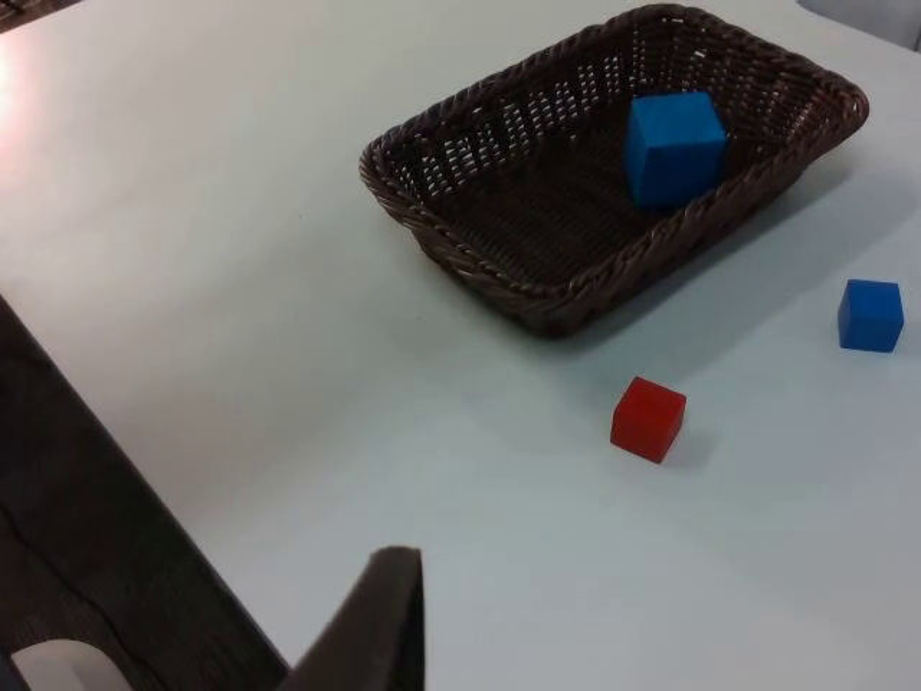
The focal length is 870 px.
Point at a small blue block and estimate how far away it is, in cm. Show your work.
Location: (871, 320)
Endpoints: (867, 351), (873, 280)
Span in the image = sqrt((873 - 867)**2 + (351 - 280)**2) = 71 px
Actual span ~ 4.0 cm
Distance from the camera = focal length * actual span / span in the image = 870 * 4.0 / 71 = 49.0 cm
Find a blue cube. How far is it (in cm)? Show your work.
Location: (677, 136)
Endpoints: (625, 155), (726, 147)
Span in the image = sqrt((726 - 625)**2 + (155 - 147)**2) = 101 px
Actual span ~ 6.5 cm
Distance from the camera = focal length * actual span / span in the image = 870 * 6.5 / 101 = 56.0 cm
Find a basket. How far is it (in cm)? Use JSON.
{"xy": [504, 179], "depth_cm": 61.7}
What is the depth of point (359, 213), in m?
0.62
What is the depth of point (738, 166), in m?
0.63
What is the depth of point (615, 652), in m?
0.40
